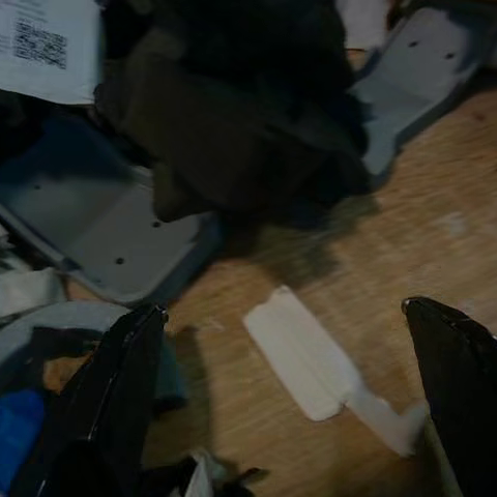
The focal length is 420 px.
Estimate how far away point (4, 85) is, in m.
0.135
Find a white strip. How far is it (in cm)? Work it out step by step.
Pixel: (309, 355)
Endpoints: (250, 311), (413, 453)
Span in the image = √((413 − 250)² + (453 − 311)²) = 216 px
Physical span ≈ 6.0 cm
Depth = focal length × physical span ÷ span in the image = 420 × 6.0 ÷ 216 = 11.7 cm
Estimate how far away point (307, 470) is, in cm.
10.9
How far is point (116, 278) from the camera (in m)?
0.141
